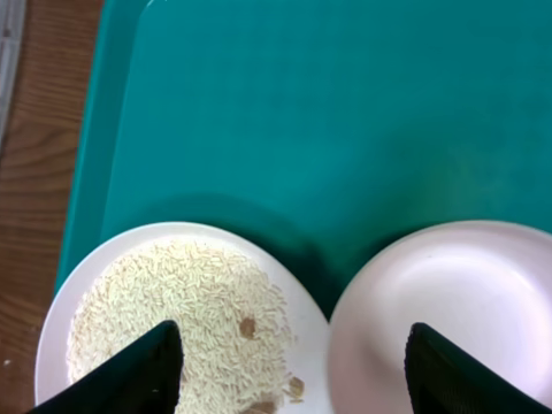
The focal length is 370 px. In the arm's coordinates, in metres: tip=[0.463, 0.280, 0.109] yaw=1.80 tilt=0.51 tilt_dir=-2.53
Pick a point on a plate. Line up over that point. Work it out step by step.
Plate: at (293, 301)
Spot straight below the gripper: (333, 277)
Error right in the image ≈ -0.019 m
Error up in the image ≈ -0.011 m
Image right, in the arm's axes = (cos(yaw), sin(yaw)) = (cos(1.80), sin(1.80)) = (-0.227, 0.974)
Image up, in the arm's axes = (-sin(yaw), cos(yaw)) = (-0.974, -0.227)
Move = error right × image right + error up × image up = -0.019 × (-0.227, 0.974) + (-0.011) × (-0.974, -0.227) = (0.015, -0.016) m
Target = tip + move = (0.463, 0.280) + (0.015, -0.016) = (0.478, 0.264) m
Length of the move = √(0.015² + (-0.016)²) = 0.022 m
Lined up before the move (within 0.02 m)? 0.022 ≥ 0.02, so no
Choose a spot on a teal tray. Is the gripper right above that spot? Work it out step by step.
Teal tray: at (365, 115)
Spot straight below the gripper: (333, 277)
Error right in the image ≈ 0.016 m
Error up in the image ≈ 0.088 m
Image right, in the arm's axes = (cos(yaw), sin(yaw)) = (cos(1.80), sin(1.80)) = (-0.227, 0.974)
Image up, in the arm's axes = (-sin(yaw), cos(yaw)) = (-0.974, -0.227)
Move = error right × image right + error up × image up = 0.016 × (-0.227, 0.974) + 0.088 × (-0.974, -0.227) = (-0.089, -0.004) m
Target = tip + move = (0.463, 0.280) + (-0.089, -0.004) = (0.374, 0.276) m
Length of the move = √((-0.089)² + (-0.004)²) = 0.089 m
Lined up (within 0.02 m)? 0.089 ≥ 0.02, so no
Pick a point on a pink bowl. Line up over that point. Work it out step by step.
Pink bowl: at (491, 300)
Spot straight below the gripper: (333, 277)
Error right in the image ≈ 0.077 m
Error up in the image ≈ -0.008 m
Image right, in the arm's axes = (cos(yaw), sin(yaw)) = (cos(1.80), sin(1.80)) = (-0.227, 0.974)
Image up, in the arm's axes = (-sin(yaw), cos(yaw)) = (-0.974, -0.227)
Move = error right × image right + error up × image up = 0.077 × (-0.227, 0.974) + (-0.008) × (-0.974, -0.227) = (-0.010, 0.077) m
Target = tip + move = (0.463, 0.280) + (-0.010, 0.077) = (0.453, 0.357) m
Length of the move = √((-0.010)² + 0.077²) = 0.078 m
Lined up before the move (within 0.02 m)? 0.078 ≥ 0.02, so no
